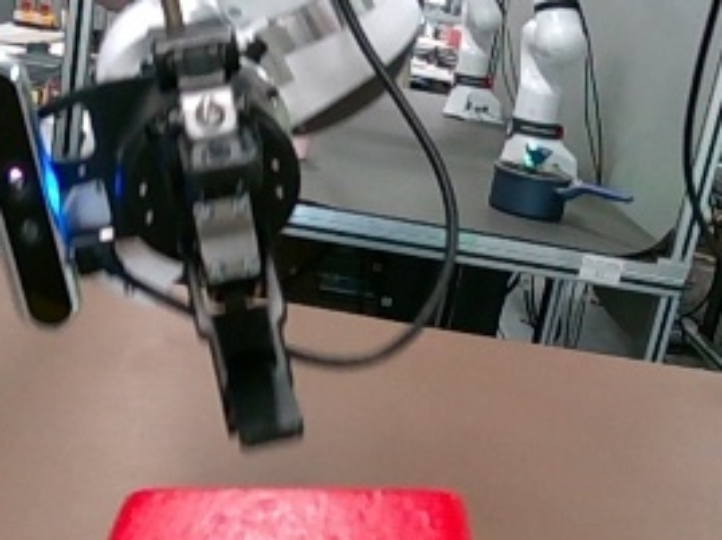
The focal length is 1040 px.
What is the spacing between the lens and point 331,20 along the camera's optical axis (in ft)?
1.554

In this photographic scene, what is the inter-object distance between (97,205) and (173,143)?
0.166ft

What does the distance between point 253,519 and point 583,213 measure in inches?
101.35

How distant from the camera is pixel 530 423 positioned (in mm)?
1168

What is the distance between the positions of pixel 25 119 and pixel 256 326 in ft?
0.417

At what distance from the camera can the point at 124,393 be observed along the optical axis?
104.0 centimetres

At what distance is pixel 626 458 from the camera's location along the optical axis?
112.3 cm

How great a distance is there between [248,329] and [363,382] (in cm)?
76.2

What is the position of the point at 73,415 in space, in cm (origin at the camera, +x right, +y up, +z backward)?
(-27.0, -13.6, -97.2)

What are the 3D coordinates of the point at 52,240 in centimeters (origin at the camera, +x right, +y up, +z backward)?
(-12.9, 1.2, -43.5)

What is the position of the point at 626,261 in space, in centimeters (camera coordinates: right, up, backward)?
(58.4, 1.7, -229.4)

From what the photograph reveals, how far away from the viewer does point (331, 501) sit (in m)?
0.136

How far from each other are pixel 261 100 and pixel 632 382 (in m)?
1.050

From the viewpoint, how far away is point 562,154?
2521mm

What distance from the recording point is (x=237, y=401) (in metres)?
0.463

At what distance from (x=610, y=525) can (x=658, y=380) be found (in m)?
0.494

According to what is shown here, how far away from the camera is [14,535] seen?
0.759 metres

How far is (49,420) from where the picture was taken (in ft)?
3.138
